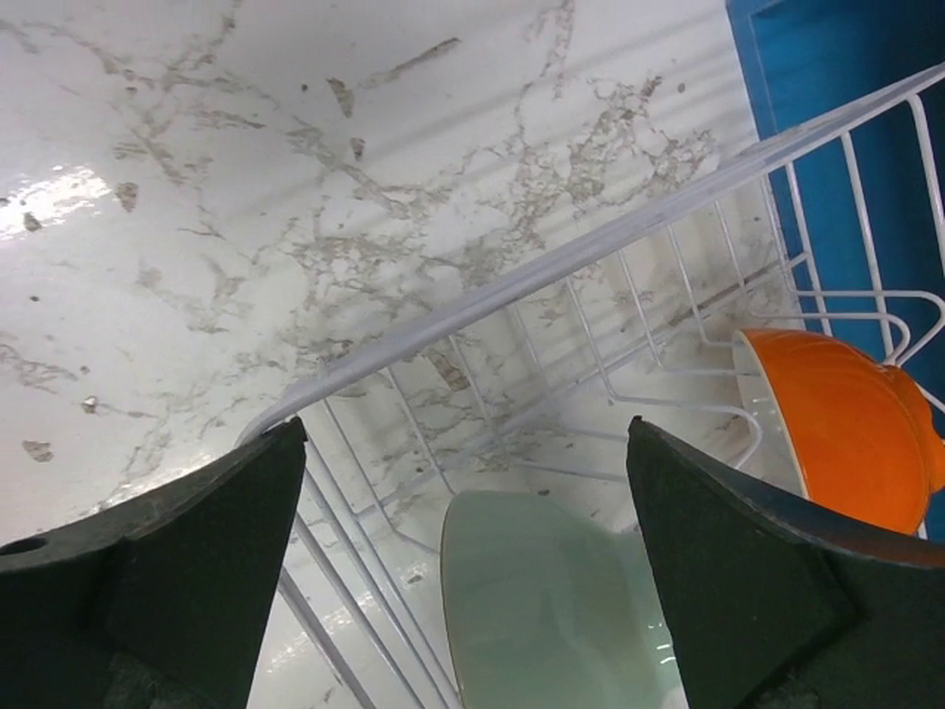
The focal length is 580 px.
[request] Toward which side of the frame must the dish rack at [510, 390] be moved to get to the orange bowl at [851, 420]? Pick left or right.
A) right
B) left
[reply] A)
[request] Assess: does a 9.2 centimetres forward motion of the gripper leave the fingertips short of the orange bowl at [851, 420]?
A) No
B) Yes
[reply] A)
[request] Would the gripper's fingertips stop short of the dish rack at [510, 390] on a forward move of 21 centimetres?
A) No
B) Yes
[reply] A)
